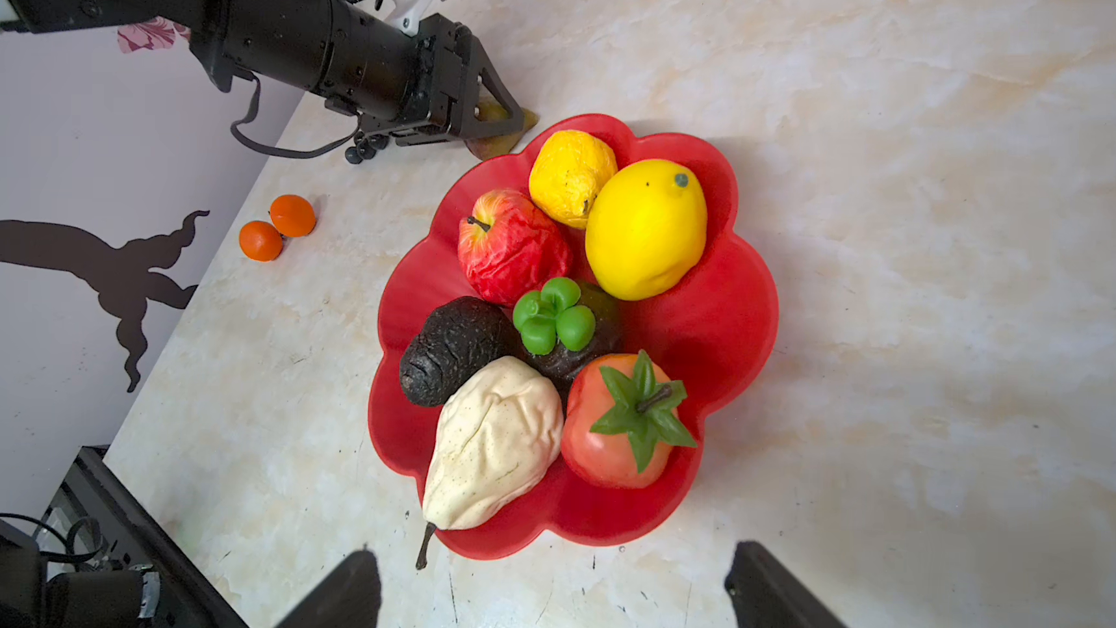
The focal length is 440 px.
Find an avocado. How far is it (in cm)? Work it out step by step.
Position in the image: (469, 334)
Edge pixels: (400, 383), (504, 312)
Apparent size = sqrt((504 - 400)^2 + (383 - 312)^2) = 126 px
Physical size ≈ 7.4 cm
Depth = focal length * physical size / apparent size = 440 * 7.4 / 126 = 25.8 cm
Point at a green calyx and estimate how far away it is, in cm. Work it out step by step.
Position in the image: (646, 399)
Edge pixels: (596, 432), (684, 389)
Apparent size = sqrt((684 - 596)^2 + (432 - 389)^2) = 98 px
Physical size ≈ 4.3 cm
Depth = focal length * physical size / apparent size = 440 * 4.3 / 98 = 19.3 cm
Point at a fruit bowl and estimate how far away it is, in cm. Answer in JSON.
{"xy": [707, 329], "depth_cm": 23.7}
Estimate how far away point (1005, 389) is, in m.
0.19
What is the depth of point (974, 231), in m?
0.22
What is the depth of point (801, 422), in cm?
22.0
